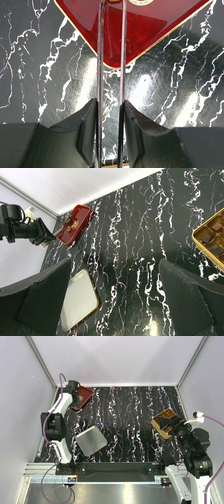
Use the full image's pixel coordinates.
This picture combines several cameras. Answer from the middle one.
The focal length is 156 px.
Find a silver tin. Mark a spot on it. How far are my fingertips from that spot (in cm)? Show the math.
Where the fingertips would meet: pixel (114, 262), depth ≈ 14.9 cm
Silver tin: pixel (79, 298), depth ≈ 62.4 cm
Ahead = object depth - fingertip depth = 62.4 - 14.9 = 47.5 cm
Right of the fingertips ≈ -14.6 cm
Down from the fingertips ≈ 20.5 cm
Distance = √(ahead² + right² + down²) = √(47.5² + (-14.6)² + 20.5²) = 53.8 cm
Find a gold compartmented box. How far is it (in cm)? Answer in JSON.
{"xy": [204, 247], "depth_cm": 38.6}
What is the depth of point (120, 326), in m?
0.478
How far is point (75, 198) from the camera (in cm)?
94.1
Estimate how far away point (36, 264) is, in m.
0.929
